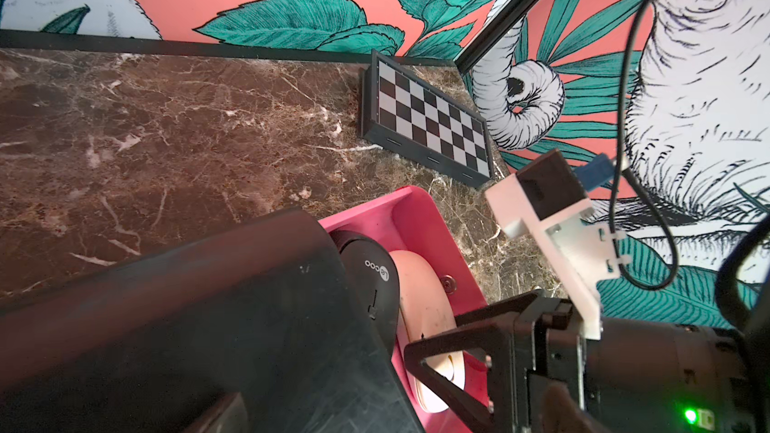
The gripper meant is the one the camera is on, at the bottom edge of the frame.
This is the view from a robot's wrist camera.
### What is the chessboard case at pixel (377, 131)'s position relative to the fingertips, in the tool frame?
0.8 inches to the left, 0.7 inches up and 14.4 inches forward

